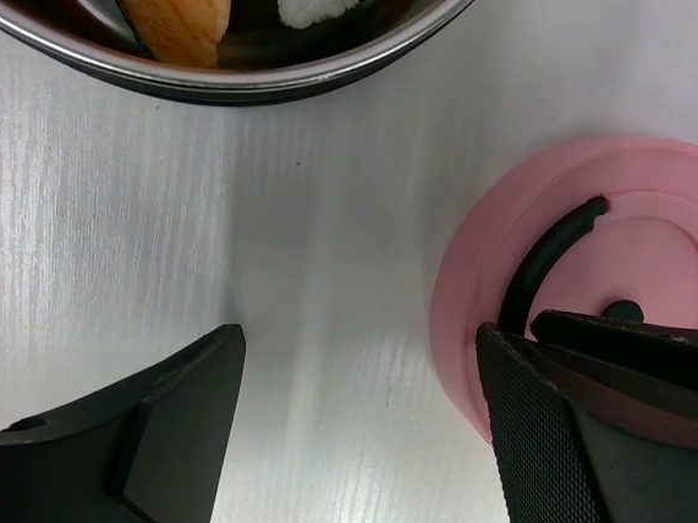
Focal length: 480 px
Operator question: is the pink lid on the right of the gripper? Yep
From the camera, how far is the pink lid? 16.3 cm
